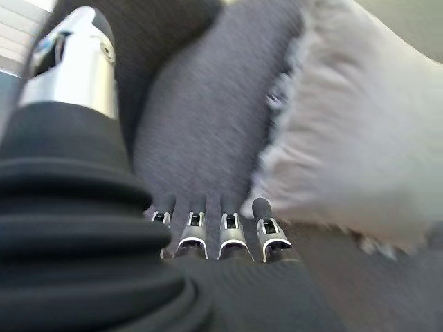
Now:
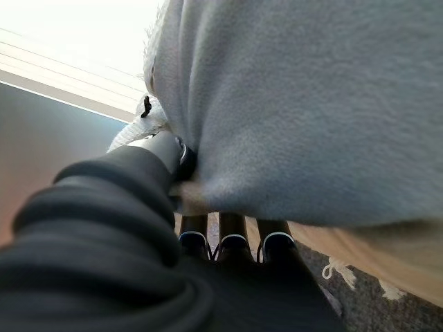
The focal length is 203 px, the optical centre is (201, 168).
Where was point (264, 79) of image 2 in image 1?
out of view
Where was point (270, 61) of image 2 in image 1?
out of view
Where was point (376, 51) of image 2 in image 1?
out of view
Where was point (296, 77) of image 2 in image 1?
out of view
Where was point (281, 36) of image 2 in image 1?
out of view
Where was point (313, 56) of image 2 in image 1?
out of view
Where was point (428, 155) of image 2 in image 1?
out of view
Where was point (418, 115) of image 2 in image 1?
out of view
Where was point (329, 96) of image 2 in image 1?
out of view
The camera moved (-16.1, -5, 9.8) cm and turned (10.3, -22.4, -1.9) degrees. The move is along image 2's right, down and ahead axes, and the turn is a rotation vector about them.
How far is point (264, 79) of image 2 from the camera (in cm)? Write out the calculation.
Match in image 1: out of view, so can't triangulate
Estimated depth ≈ 6.3 cm
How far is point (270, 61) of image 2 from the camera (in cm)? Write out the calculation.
Match in image 1: out of view, so can't triangulate
Estimated depth ≈ 6.1 cm
